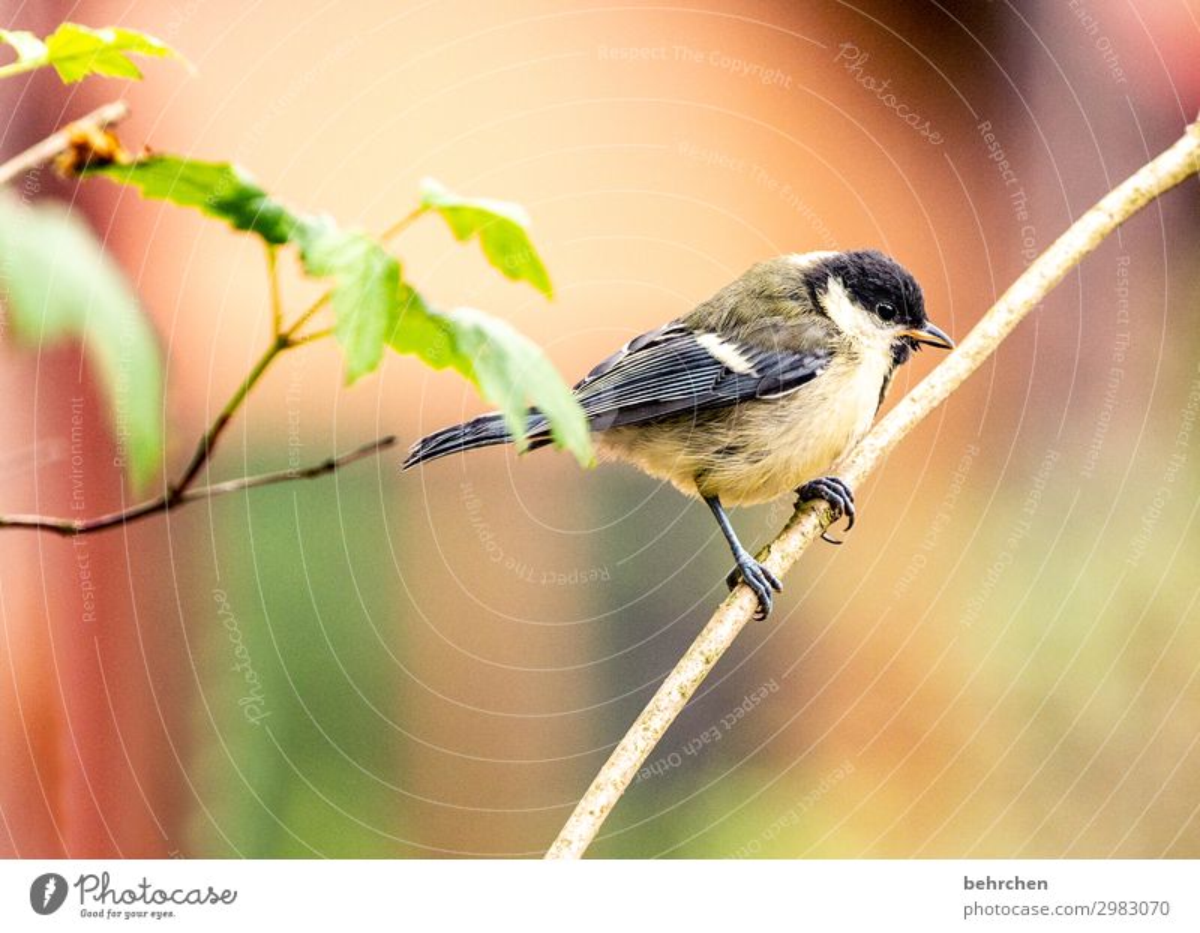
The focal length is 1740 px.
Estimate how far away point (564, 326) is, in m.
0.375
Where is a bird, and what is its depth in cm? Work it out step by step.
Pixel: (749, 389)
Opposite edges: (402, 465), (929, 321)
Apparent size = sqrt((929 - 402)^2 + (465 - 321)^2) = 546 px
Real size: about 12.0 cm
Distance from the camera = focal length * real size / apparent size = 1740 * 12.0 / 546 = 38.2 cm
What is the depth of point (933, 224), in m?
0.408
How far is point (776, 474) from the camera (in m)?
0.372
